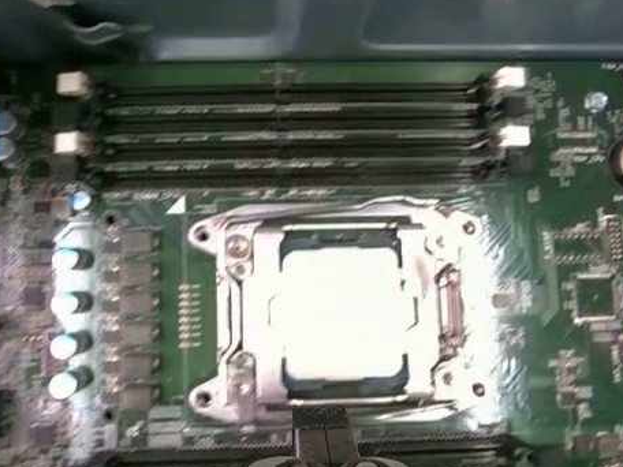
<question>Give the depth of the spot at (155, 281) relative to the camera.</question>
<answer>~18.4 cm</answer>
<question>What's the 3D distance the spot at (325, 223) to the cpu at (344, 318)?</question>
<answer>~3.3 cm</answer>
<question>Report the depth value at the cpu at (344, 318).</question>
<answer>~18.2 cm</answer>
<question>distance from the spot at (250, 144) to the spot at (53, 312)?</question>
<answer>~8.9 cm</answer>
